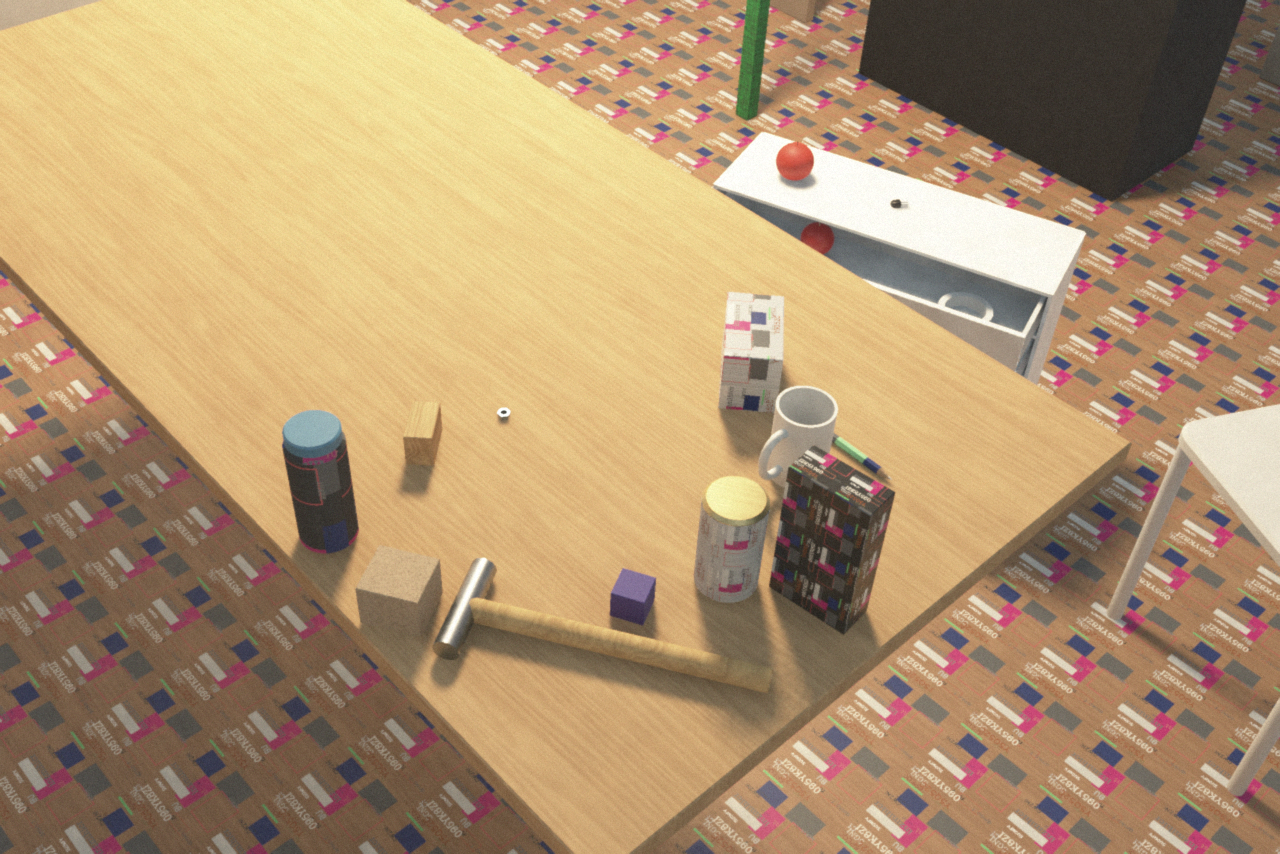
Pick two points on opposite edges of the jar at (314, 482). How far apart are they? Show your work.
True size ≈ 5.8 cm
Edges: (290, 487), (350, 475)
Size in the image = √((350 − 290)² + (487 − 475)²) = 61 px
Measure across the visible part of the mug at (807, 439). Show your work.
True size ≈ 6.5 cm
Edges: (772, 429), (830, 446)
Size in the image = √((830 − 772)² + (446 − 429)²) = 60 px
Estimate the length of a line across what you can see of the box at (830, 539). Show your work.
True size ≈ 10.1 cm
Edges: (778, 527), (880, 552)
Size in the image = √((880 − 778)² + (552 − 527)²) = 105 px
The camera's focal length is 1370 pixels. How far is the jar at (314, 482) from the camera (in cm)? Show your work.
Depth = focal length × true size ÷ size in the image = 1370 × 5.8 ÷ 61 = 130.3 cm
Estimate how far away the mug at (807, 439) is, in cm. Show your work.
Depth = focal length × true size ÷ size in the image = 1370 × 6.5 ÷ 60 = 148.4 cm
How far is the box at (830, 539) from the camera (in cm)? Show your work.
Depth = focal length × true size ÷ size in the image = 1370 × 10.1 ÷ 105 = 131.8 cm
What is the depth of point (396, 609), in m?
1.306
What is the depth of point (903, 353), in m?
1.675
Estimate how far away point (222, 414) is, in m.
1.544
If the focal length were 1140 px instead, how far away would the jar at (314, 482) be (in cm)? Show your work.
Depth = focal length × true size ÷ size in the image = 1140 × 5.8 ÷ 61 = 108.4 cm
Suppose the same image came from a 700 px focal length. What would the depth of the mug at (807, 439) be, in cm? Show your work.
Depth = focal length × true size ÷ size in the image = 700 × 6.5 ÷ 60 = 75.8 cm
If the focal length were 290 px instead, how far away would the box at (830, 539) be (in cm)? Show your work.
Depth = focal length × true size ÷ size in the image = 290 × 10.1 ÷ 105 = 27.9 cm
